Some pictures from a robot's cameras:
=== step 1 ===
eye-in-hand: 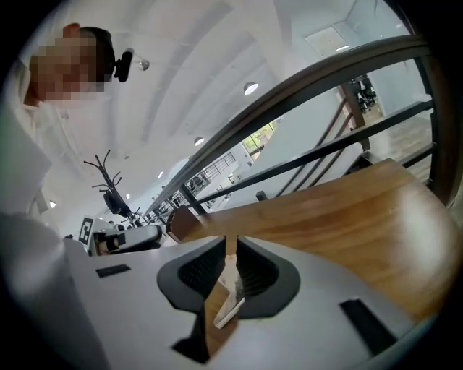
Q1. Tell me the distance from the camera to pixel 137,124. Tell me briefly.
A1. Pixel 137,124 appears at a camera distance of 3.04m.

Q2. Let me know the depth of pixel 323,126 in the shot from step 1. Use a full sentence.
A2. The distance from the camera to pixel 323,126 in the shot from step 1 is 1.23m.

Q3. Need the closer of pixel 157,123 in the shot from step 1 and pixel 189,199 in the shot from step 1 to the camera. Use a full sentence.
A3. Comparing pixel 157,123 in the shot from step 1 with pixel 189,199 in the shot from step 1, the nearer to the camera is pixel 189,199 in the shot from step 1.

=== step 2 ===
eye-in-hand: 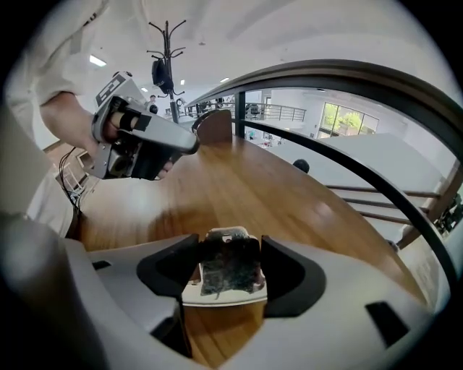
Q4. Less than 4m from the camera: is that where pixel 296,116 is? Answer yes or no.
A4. No

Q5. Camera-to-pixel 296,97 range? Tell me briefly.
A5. Measured from the camera, pixel 296,97 is 5.40m away.

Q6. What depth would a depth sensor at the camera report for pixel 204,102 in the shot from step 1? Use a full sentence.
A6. Seen from the camera, pixel 204,102 in the shot from step 1 lies at a depth of 4.21m.

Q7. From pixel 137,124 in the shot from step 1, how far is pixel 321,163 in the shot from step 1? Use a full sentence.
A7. Going straight from pixel 137,124 in the shot from step 1 to pixel 321,163 in the shot from step 1 covers 5.61m.

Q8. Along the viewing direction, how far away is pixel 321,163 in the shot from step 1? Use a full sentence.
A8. Pixel 321,163 in the shot from step 1 has a depth from the camera of 1.54m.

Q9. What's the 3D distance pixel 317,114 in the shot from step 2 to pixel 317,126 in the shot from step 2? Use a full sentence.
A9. From pixel 317,114 in the shot from step 2 to pixel 317,126 in the shot from step 2 it is 0.84m.

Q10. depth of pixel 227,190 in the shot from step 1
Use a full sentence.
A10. The estimated depth of pixel 227,190 in the shot from step 1 from the camera is 0.56m.

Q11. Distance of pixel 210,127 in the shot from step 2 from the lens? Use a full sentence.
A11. Pixel 210,127 in the shot from step 2 is at a depth of 0.44m.

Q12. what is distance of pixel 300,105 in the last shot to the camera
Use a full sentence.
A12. The estimated depth of pixel 300,105 in the last shot from the camera is 5.73m.

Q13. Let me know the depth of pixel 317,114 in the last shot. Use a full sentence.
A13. Pixel 317,114 in the last shot lies at roughly 5.34m from the camera.

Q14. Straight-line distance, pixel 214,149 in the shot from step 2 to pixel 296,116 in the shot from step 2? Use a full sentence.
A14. Between pixel 214,149 in the shot from step 2 and pixel 296,116 in the shot from step 2, the distance is 8.76m.

